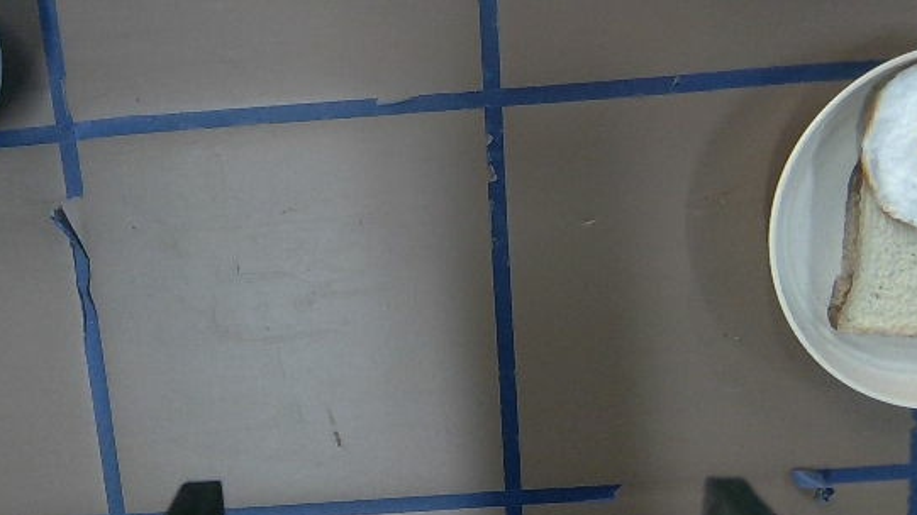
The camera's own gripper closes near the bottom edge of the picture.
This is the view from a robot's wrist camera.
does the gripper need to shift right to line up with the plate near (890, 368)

yes

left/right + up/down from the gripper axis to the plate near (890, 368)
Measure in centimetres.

Move 27 centimetres to the right and 6 centimetres down.

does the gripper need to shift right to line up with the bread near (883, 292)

yes

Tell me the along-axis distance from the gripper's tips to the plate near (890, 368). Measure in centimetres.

It's 28 centimetres.

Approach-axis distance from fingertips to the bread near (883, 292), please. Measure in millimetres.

Roughly 274 millimetres ahead of the tips.

